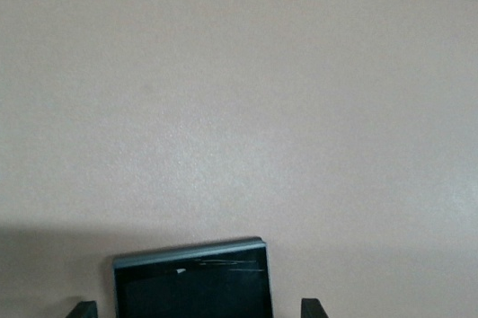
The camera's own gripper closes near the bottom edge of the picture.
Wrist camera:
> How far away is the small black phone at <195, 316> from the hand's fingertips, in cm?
0.5 centimetres
